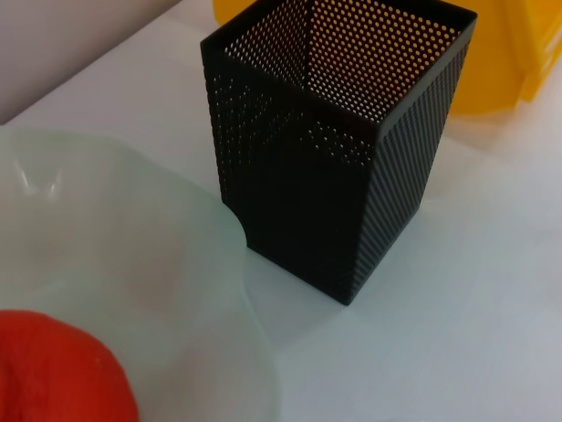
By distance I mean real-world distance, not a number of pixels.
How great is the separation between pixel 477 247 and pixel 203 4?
0.259 meters

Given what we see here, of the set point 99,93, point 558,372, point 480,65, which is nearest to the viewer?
point 558,372

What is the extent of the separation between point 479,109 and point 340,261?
13.0cm

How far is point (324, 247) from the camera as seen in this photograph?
226 millimetres

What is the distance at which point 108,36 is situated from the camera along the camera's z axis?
1.230 feet

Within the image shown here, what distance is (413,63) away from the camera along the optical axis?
8.83 inches

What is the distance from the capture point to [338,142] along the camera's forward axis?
0.179 metres

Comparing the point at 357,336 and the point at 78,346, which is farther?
the point at 357,336

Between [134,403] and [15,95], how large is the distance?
0.215m

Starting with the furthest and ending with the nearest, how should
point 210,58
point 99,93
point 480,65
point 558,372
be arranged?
point 99,93 > point 480,65 > point 558,372 > point 210,58

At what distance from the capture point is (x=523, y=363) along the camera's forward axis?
23.0 cm

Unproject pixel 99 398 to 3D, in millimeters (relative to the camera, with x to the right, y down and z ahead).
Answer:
(-59, 61, 181)

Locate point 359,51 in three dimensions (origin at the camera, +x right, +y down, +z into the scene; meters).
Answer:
(0.033, -0.067, 0.235)

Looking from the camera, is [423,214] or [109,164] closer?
[109,164]

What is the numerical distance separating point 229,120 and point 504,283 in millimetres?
145

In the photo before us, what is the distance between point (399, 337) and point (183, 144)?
157mm

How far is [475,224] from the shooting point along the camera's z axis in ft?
0.904

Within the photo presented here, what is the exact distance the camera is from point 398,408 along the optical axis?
0.219m

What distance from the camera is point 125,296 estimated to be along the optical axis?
243 millimetres

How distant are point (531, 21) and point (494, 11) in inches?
0.65

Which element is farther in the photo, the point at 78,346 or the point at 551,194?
the point at 551,194

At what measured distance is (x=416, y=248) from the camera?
0.875 feet

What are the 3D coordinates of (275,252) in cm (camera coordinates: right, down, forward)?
(-0.2, 1.9, 25.3)
